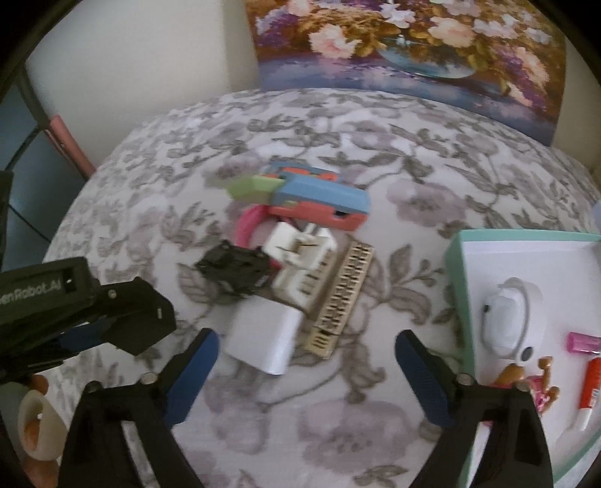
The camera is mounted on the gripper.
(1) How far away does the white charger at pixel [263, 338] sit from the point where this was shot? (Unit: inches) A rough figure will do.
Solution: ~5 inches
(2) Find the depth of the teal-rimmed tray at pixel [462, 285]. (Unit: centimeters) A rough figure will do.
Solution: ~12 centimeters
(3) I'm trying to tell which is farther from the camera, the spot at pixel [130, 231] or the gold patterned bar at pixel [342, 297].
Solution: The spot at pixel [130, 231]
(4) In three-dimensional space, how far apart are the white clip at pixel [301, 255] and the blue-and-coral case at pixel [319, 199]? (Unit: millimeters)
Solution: ~42 millimeters
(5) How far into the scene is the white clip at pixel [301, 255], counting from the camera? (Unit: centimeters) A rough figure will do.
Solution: ~13 centimeters
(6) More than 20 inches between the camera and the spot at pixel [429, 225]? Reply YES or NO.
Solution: NO
